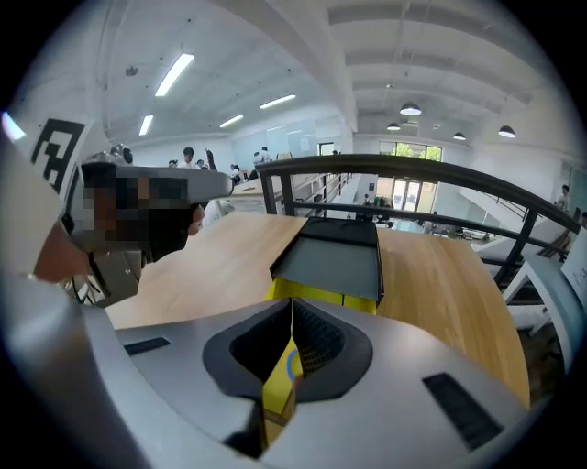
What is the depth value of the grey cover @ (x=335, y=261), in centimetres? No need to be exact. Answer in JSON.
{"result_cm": 26}
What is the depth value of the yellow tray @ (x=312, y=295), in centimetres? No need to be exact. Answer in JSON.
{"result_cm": 26}
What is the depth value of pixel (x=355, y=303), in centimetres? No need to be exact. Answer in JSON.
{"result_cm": 23}
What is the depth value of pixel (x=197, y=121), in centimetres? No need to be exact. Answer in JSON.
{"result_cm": 399}
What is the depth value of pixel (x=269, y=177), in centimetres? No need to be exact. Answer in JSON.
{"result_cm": 73}
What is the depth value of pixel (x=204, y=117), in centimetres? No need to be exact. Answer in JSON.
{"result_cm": 417}
